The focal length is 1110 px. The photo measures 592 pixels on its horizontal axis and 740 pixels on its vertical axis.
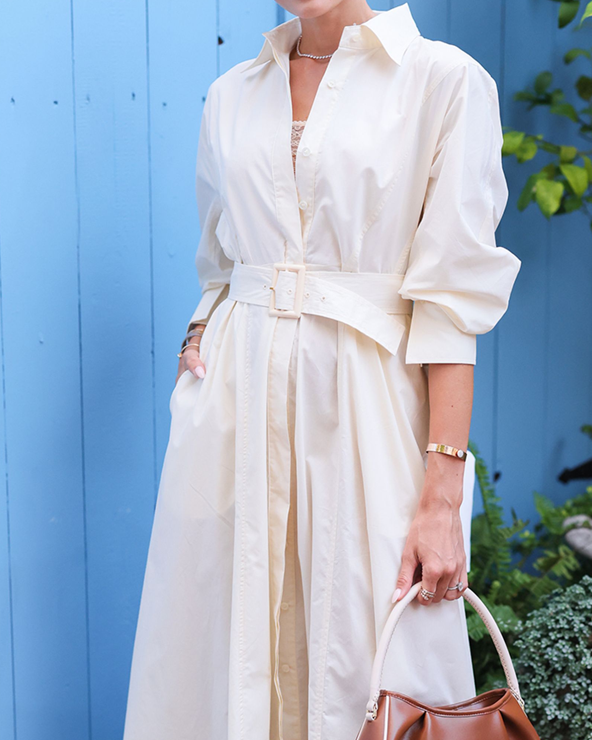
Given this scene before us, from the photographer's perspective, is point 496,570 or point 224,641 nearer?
point 224,641

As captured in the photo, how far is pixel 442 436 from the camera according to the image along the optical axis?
1525 mm

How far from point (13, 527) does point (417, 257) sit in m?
0.84

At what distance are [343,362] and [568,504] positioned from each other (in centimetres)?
117

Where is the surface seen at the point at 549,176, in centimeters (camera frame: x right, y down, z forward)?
(55, -42, 238)

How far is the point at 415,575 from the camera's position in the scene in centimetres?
155

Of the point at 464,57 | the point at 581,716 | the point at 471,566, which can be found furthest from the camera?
the point at 471,566

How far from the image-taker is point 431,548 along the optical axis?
1.51 m

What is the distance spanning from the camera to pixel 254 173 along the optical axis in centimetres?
160

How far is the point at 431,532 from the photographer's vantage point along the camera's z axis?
59.6 inches

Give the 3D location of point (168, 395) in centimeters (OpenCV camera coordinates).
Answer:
(-23, 5, 205)

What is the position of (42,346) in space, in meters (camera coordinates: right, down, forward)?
(-0.42, -0.04, 1.89)

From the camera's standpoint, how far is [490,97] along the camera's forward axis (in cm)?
154

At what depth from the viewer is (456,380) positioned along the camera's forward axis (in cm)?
153

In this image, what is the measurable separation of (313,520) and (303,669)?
262mm

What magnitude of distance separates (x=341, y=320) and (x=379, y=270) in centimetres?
9

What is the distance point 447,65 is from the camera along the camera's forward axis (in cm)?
151

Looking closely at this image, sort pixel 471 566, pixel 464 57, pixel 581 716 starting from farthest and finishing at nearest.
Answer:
pixel 471 566 → pixel 581 716 → pixel 464 57

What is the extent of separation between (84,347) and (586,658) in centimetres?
100

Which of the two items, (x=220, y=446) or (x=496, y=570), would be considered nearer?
(x=220, y=446)

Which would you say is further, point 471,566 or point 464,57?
point 471,566

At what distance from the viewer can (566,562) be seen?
2238mm

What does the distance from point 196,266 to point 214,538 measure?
0.48 m
